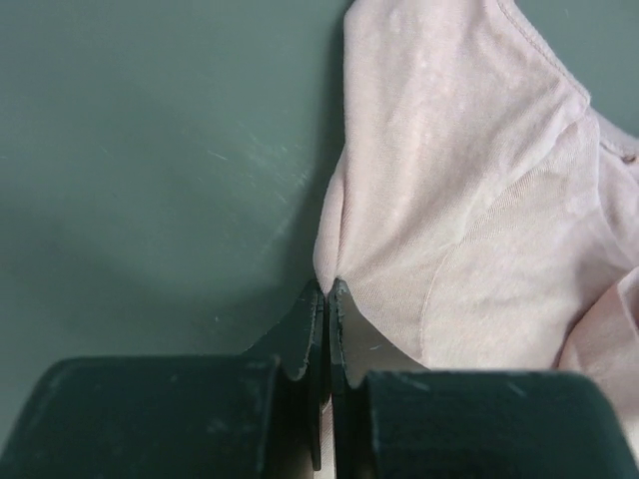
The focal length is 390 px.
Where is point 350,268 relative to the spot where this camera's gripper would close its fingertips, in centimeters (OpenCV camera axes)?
(0.9, -0.9, -0.6)

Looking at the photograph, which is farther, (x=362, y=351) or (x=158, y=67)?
(x=158, y=67)

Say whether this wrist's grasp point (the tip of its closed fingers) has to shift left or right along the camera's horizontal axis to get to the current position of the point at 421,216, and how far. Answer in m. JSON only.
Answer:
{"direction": "right", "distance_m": 0.037}

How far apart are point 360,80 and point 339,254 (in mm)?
64

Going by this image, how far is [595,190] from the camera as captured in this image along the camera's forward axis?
0.191m

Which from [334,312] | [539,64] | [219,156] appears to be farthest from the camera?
[539,64]

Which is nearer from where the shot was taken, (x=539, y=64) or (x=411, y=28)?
(x=411, y=28)

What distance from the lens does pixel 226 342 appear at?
13.7cm

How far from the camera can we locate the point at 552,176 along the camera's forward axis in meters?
0.181

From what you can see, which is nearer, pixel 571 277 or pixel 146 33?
pixel 146 33

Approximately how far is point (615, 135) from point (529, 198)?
2.79 inches

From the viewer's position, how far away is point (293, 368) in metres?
0.070

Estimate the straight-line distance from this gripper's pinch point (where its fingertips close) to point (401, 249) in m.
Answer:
0.032

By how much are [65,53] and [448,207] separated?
0.139 m

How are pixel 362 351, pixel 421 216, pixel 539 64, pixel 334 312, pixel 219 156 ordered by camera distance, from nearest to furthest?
1. pixel 362 351
2. pixel 334 312
3. pixel 219 156
4. pixel 421 216
5. pixel 539 64

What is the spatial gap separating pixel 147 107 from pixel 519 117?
151 millimetres

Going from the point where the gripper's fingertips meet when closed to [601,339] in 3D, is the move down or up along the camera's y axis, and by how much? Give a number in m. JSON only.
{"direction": "down", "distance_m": 0.030}

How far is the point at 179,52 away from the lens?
0.404 ft

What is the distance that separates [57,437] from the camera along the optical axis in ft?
0.100

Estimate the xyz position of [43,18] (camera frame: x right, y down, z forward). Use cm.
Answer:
(-8.0, -6.3, 11.0)

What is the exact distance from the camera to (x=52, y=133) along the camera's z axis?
0.370 ft

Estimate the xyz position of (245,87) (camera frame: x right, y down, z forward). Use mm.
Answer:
(-27, -52, 132)

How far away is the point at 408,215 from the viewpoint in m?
0.151

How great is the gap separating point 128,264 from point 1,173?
0.042 meters

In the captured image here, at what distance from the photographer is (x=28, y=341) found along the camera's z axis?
115 mm

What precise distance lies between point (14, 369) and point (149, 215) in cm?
5.9

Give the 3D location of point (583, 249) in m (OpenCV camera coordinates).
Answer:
(0.129, 0.005, 0.192)
